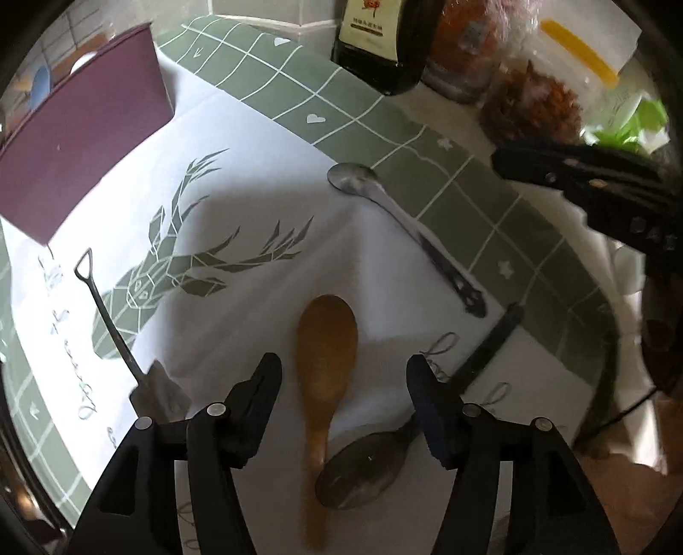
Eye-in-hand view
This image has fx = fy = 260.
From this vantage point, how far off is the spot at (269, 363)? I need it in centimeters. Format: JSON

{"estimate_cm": 10.2}

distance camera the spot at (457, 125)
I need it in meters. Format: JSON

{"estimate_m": 0.204}

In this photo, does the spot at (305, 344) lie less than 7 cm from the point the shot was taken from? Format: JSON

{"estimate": false}

